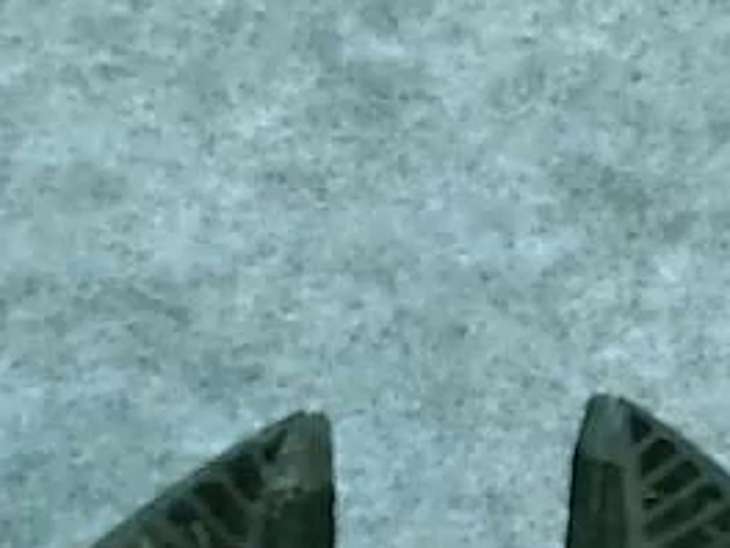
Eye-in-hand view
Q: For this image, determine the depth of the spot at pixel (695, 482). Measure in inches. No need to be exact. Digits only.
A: 4
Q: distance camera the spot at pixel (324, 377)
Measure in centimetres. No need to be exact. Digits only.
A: 14
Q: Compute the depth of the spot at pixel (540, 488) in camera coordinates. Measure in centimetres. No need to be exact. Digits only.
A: 14
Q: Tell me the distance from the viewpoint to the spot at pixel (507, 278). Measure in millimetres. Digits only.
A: 147
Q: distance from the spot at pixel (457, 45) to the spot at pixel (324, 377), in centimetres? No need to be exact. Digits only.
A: 4
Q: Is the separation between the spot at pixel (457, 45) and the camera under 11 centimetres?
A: No.
